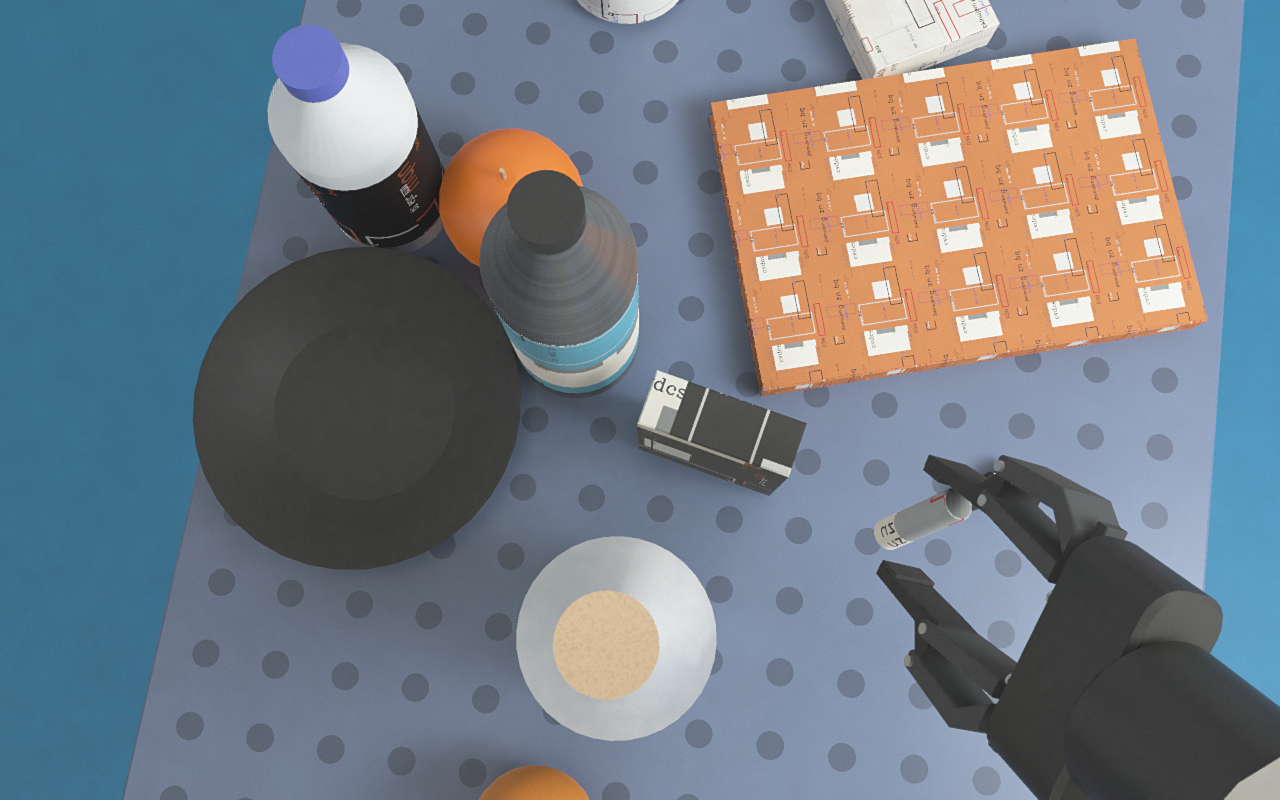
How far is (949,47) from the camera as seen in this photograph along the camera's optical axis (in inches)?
26.01

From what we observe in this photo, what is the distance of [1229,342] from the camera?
1.343 m

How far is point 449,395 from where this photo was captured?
640 millimetres

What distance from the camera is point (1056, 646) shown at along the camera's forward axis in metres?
0.388

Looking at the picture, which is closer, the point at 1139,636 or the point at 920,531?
the point at 1139,636

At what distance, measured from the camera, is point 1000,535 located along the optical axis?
628 millimetres

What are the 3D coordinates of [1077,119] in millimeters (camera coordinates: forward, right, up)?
(653, 248, 159)

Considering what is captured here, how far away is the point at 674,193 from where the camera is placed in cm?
66.5

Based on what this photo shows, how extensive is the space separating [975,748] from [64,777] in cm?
106.1

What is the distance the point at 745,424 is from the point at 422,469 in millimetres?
190

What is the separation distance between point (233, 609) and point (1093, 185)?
1.733ft

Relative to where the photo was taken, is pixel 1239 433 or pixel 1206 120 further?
pixel 1239 433

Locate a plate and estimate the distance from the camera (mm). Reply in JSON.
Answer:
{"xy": [356, 408], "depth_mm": 639}

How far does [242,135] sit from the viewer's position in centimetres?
139.6

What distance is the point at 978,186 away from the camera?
646 millimetres

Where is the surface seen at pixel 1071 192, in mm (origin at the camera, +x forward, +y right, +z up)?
(645, 241, 116)

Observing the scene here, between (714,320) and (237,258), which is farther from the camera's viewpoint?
(237,258)

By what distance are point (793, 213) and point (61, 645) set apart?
1044 mm
